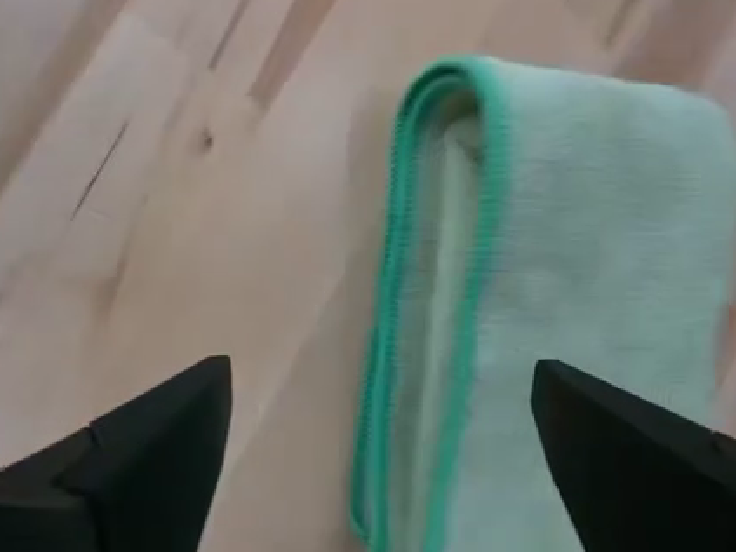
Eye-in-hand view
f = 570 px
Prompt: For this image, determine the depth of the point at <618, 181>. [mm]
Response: 162 mm.

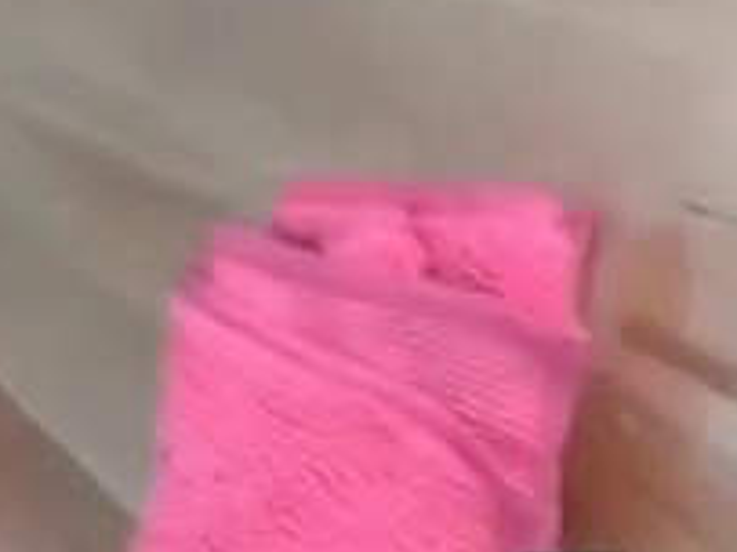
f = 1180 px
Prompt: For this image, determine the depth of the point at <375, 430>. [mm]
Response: 185 mm.

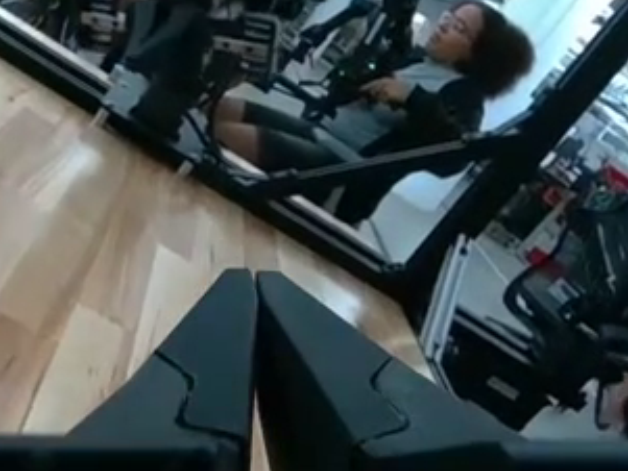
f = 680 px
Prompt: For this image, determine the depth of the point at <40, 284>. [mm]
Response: 384 mm.

